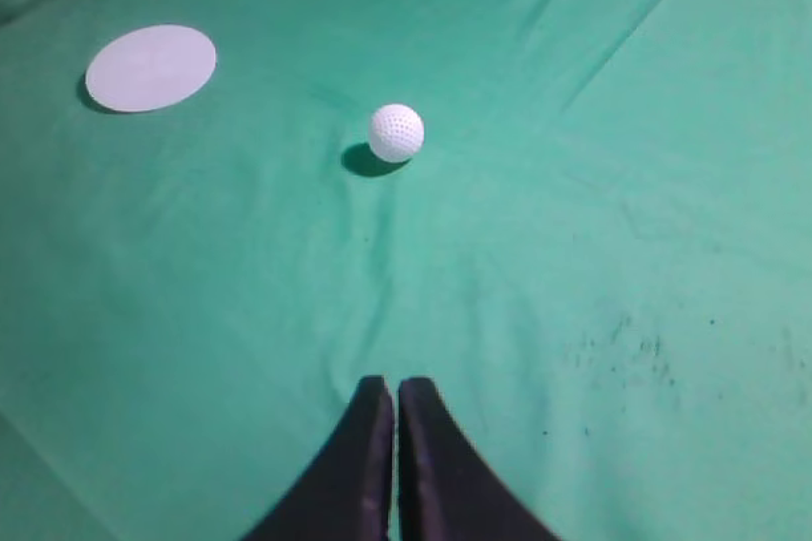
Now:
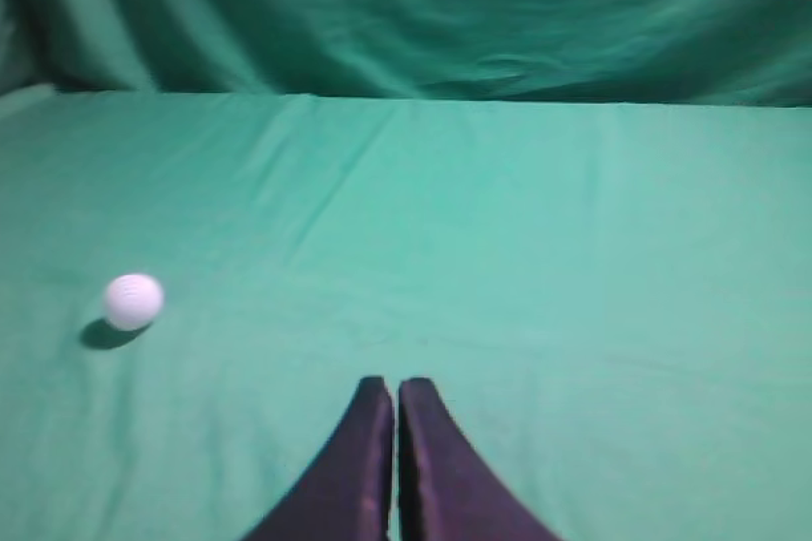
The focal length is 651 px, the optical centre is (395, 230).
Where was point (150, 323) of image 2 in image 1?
[410, 159]
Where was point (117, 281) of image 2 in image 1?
[383, 109]
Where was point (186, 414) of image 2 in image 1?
[443, 262]
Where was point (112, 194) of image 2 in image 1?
[371, 12]
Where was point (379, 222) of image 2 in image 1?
[671, 93]
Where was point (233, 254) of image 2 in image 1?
[496, 101]
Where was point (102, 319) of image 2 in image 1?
[365, 145]
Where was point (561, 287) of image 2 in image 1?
out of view
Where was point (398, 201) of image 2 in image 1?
[697, 70]
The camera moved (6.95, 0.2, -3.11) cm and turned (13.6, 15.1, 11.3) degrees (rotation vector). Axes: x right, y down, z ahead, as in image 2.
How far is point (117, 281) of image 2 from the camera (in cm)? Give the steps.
Same point in image 1: (383, 109)
Lens distortion: small
Corrected for the turn = (383, 109) rotated by (-13.6, -15.1, -11.3) degrees = (199, 285)
Parallax in x = 199 - 117 = 82 px
Pixels from centre = 199 - 395 = -196 px
Depth = (focal length * move right - pixels from centre * move ahead) / parallax = (651 * 6.95 - (-196) * (-3.11)) / 82 = (4524.45 - 609.56) / 82 = 3914.89 / 82 = 47.7 cm
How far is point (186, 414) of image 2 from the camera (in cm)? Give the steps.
Same point in image 1: (443, 262)
Lens distortion: small
Corrected for the turn = (443, 262) rotated by (-13.6, -15.1, -11.3) degrees = (290, 430)
Parallax in x = 290 - 186 = 104 px
Pixels from centre = 290 - 395 = -105 px
Depth = (focal length * move right - pixels from centre * move ahead) / parallax = (651 * 6.95 - (-105) * (-3.11)) / 104 = (4524.45 - 326.55) / 104 = 4197.9 / 104 = 40.4 cm
